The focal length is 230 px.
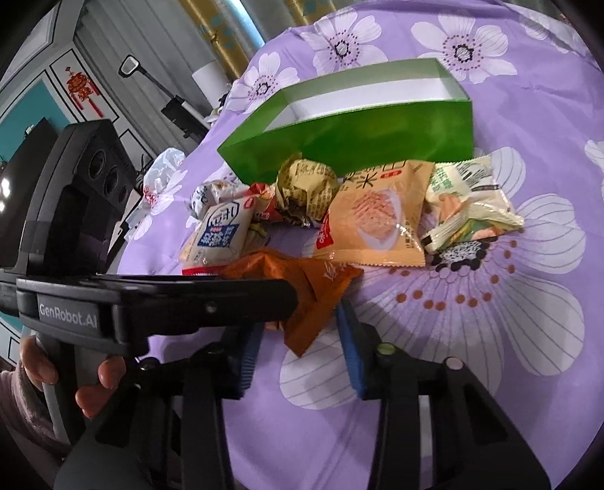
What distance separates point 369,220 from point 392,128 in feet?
0.286

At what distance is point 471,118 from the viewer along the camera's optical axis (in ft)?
0.394

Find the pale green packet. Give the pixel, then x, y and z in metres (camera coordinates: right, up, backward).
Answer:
(472, 204), at (0.102, 0.026, -0.111)

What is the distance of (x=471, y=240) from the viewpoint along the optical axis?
124 millimetres

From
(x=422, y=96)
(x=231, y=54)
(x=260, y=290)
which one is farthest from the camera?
(x=231, y=54)

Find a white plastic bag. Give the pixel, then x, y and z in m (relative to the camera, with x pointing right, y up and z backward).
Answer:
[162, 170], at (-0.555, 0.302, -0.759)

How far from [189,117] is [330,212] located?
1.444 m

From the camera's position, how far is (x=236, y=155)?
244 millimetres

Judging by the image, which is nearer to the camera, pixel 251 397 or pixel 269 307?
pixel 269 307

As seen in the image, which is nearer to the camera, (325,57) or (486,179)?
(486,179)

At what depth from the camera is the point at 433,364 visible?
6.9cm

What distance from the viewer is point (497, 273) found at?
10.6cm

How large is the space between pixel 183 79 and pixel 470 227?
5.720 ft

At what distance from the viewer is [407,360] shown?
0.070 meters

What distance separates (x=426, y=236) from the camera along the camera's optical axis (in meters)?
0.129

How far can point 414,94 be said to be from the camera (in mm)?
265

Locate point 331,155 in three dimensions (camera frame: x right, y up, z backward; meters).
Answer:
(0.027, 0.086, -0.207)

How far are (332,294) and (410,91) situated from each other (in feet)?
1.082

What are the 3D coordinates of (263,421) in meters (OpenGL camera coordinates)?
(-0.025, -0.109, -0.112)
